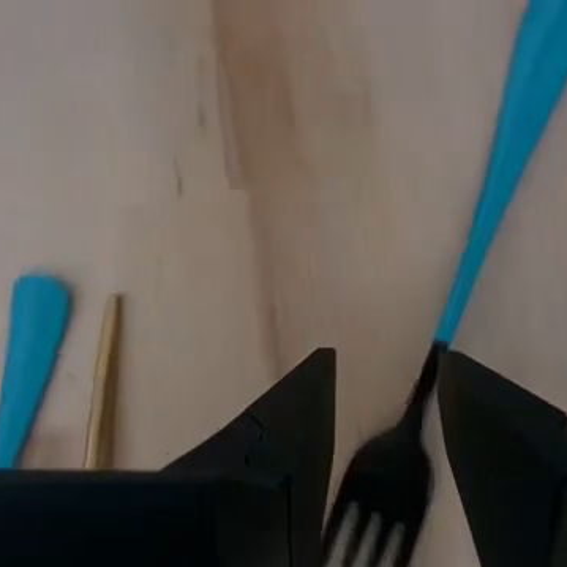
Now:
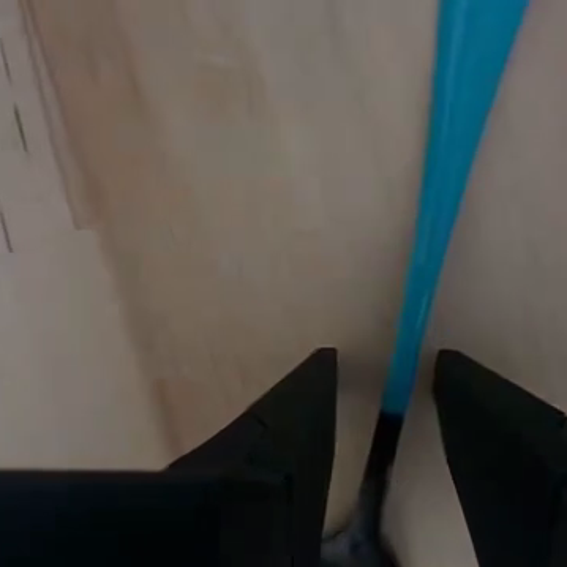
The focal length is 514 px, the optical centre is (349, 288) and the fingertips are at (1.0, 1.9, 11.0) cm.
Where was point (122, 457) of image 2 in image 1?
[236, 365]
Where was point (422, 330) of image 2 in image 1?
[468, 293]
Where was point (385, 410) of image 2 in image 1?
[437, 338]
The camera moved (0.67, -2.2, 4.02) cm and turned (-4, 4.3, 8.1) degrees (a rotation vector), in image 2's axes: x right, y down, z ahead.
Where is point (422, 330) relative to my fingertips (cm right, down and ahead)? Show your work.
Match in image 1: (468, 293)
Lens distortion: small
With the camera's turn undone = (468, 293) rotated by (4, -4.3, -8.1) degrees = (425, 243)
Disparity in y = 243 - 330 = -87 px
Pixels from centre = 243 - 288 = -45 px
Depth = (focal length * move down - pixels from centre * move ahead) / disparity = (514 * (-2.2) - (-45) * 4.02) / (-87) = (-1130.8 - (-180.9)) / (-87) = -949.9 / (-87) = 10.9 cm
Right of the camera = (x - centre x) * depth / focal length = (422 - 349) * 10.9 / 514 = 1.5 cm
Down from the camera = (y - centre y) * depth / focal length = (330 - 288) * 10.9 / 514 = 0.9 cm
From the fingertips = (right, down, depth) - fingertips = (1.5, 0.9, 10.9) - (1.0, 1.9, 11.0) = (0.5, -1.0, -0.1) cm
If I closed now, would that point be between the fingertips? yes
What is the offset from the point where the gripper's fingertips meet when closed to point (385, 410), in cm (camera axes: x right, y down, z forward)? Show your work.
Match in image 1: (437, 338)
Lens distortion: small
With the camera's turn undone = (437, 338) rotated by (4, -4.3, -8.1) degrees = (401, 292)
Disparity in y = 292 - 410 = -118 px
Pixels from centre = 292 - 288 = 4 px
Depth = (focal length * move down - pixels from centre * move ahead) / disparity = (514 * (-2.2) - 4 * 4.02) / (-118) = (-1130.8 - 16.08) / (-118) = -1146.88 / (-118) = 9.7 cm
Right of the camera = (x - centre x) * depth / focal length = (385 - 349) * 9.7 / 514 = 0.7 cm
Down from the camera = (y - centre y) * depth / focal length = (410 - 288) * 9.7 / 514 = 2.3 cm
From the fingertips = (right, down, depth) - fingertips = (0.7, 2.3, 9.7) - (1.0, 1.9, 11.0) = (-0.3, 0.4, -1.3) cm
If I closed now, would that point be between the fingertips? yes
